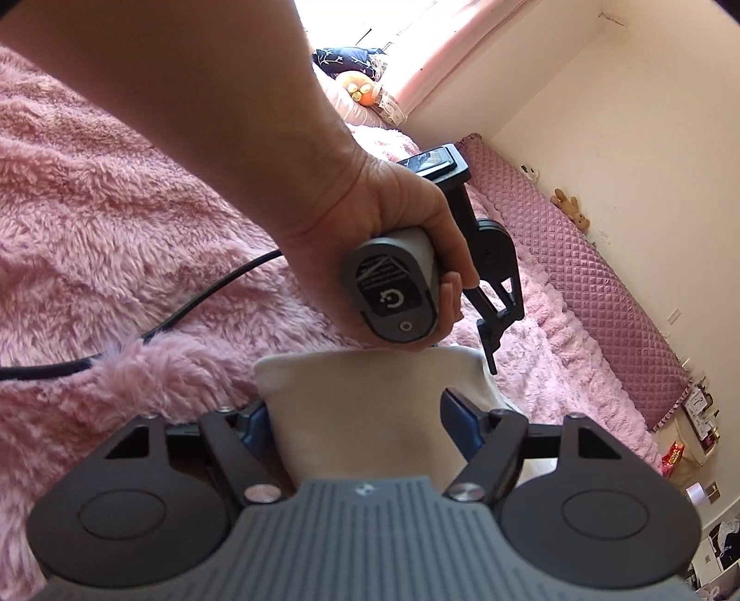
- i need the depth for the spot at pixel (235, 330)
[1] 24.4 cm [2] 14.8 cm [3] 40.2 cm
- [2]
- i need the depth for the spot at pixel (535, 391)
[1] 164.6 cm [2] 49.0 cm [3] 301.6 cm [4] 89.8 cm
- [2]
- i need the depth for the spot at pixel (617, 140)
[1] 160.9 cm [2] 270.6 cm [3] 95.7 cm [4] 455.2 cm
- [1]
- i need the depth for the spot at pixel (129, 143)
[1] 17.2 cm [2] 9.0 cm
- [1]
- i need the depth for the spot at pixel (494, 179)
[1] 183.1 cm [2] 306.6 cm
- [1]
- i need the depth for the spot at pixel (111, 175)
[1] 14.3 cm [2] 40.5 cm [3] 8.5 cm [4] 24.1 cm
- [1]
